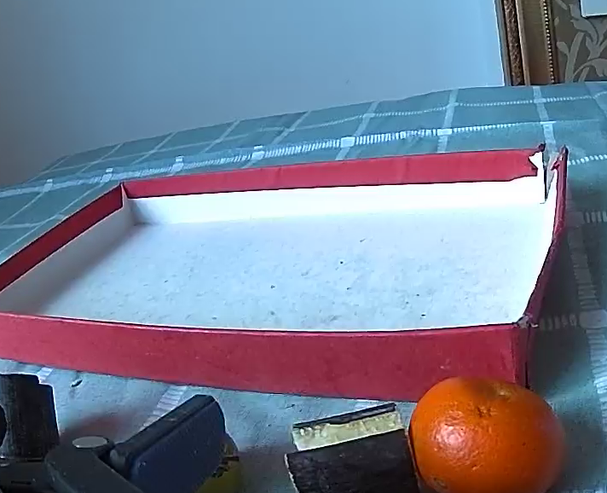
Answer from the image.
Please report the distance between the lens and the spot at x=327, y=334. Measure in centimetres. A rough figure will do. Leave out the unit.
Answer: 22
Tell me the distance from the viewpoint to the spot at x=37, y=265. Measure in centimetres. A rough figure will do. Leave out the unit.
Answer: 40
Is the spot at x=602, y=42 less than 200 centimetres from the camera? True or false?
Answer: true
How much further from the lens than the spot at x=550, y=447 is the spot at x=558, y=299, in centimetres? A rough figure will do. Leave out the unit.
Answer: 11
